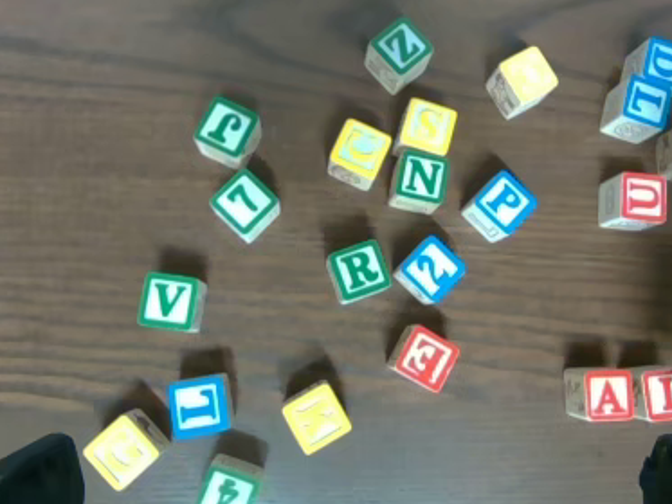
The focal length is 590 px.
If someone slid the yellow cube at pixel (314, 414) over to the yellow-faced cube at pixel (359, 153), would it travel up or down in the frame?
up
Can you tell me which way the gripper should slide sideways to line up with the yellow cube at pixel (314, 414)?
left
